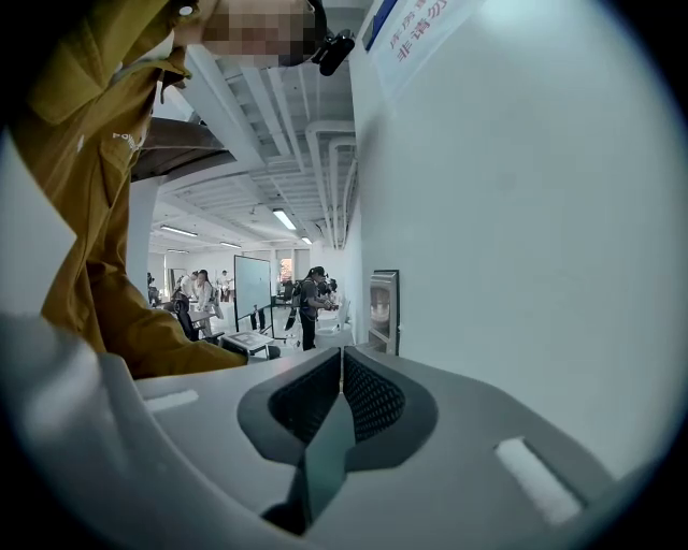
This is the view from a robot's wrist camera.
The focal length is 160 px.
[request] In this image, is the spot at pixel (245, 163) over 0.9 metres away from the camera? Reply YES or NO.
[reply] YES
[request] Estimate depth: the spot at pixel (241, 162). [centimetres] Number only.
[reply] 123.4
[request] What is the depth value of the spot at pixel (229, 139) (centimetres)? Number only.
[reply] 93.7
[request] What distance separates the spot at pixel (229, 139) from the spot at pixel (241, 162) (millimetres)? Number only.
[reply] 304
